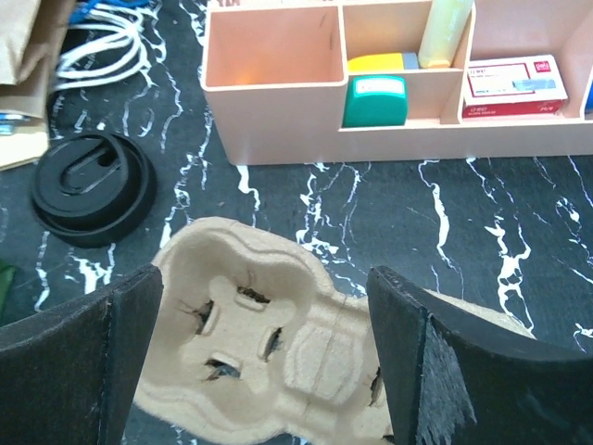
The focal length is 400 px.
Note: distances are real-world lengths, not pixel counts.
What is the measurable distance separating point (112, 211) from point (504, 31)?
29.4 centimetres

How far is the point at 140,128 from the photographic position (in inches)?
12.80

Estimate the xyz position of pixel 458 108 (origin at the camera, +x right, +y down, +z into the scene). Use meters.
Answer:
(0.107, -0.076, 0.269)

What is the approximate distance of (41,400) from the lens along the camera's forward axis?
73mm

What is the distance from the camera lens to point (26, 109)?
11.83 inches

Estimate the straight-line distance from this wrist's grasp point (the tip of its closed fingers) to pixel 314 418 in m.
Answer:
0.087

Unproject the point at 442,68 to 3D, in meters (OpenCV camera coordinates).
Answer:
(0.097, -0.102, 0.270)

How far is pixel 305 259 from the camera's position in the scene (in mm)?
213

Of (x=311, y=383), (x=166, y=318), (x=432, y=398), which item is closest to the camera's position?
(x=432, y=398)

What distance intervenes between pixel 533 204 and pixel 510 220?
22mm

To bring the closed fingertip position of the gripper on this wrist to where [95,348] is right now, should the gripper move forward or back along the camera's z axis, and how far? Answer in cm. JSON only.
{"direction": "back", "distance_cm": 5.3}

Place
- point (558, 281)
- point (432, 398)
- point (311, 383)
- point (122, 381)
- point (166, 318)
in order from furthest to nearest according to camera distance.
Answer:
point (558, 281), point (166, 318), point (311, 383), point (122, 381), point (432, 398)

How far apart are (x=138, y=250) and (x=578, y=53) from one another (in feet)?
1.079

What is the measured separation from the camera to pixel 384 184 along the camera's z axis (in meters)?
0.302

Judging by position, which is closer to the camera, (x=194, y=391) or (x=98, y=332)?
(x=98, y=332)

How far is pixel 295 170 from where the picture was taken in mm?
308

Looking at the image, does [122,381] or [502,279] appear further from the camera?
[502,279]

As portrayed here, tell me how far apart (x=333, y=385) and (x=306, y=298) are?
0.164 ft

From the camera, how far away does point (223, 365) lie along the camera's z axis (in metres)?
0.240

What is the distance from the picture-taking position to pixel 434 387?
88mm

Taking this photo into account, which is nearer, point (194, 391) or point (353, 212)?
point (194, 391)

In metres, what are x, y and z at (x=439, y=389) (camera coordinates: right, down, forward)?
(0.030, 0.035, 0.085)

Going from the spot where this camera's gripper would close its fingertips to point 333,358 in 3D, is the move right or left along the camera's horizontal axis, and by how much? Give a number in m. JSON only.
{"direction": "right", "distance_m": 0.031}

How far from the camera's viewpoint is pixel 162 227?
293 mm

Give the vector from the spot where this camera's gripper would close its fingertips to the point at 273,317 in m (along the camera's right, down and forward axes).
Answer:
(-0.001, 0.039, 0.096)

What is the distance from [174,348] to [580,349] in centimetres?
25.2

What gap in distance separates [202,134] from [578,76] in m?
0.269
